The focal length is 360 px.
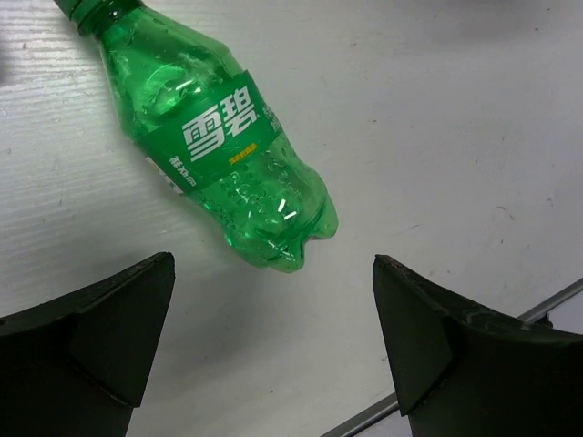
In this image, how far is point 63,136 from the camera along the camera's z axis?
0.562ft

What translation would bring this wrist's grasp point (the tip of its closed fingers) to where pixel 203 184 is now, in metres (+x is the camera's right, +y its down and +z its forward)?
(-0.030, -0.033, 0.007)

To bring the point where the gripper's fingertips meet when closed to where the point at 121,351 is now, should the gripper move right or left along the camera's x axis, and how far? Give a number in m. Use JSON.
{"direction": "left", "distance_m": 0.043}

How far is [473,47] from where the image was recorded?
0.283m

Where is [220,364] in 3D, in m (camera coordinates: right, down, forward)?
(-0.043, 0.096, 0.239)

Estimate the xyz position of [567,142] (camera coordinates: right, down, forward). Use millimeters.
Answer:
(300, -84, 375)

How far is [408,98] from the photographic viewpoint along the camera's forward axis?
0.864 ft

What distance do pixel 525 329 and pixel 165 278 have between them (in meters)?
0.117

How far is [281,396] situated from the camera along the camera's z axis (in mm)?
269

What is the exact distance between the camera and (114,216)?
18.9 centimetres

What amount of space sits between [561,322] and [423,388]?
477mm

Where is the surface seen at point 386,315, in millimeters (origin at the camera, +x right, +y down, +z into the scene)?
(37, 33, 128)

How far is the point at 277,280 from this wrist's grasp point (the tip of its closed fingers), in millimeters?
99

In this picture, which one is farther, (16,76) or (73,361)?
(16,76)

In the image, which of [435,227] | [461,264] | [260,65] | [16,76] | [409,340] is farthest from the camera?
[461,264]

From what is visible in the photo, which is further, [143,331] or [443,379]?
[143,331]

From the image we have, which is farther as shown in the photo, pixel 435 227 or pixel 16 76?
pixel 435 227

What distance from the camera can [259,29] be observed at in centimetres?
20.3

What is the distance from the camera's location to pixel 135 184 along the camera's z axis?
19.1cm

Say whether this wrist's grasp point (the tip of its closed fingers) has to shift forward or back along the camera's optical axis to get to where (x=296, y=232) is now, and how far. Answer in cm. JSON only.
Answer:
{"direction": "forward", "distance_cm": 2.6}

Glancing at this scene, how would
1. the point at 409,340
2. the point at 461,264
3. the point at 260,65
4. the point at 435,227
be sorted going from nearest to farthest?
the point at 409,340
the point at 260,65
the point at 435,227
the point at 461,264

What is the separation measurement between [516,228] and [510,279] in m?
0.057

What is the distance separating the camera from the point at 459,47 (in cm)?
27.7

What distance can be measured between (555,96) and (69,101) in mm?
416

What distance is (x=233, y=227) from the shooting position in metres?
0.174

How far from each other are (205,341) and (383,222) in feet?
0.513

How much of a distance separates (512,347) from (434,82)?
0.261 meters
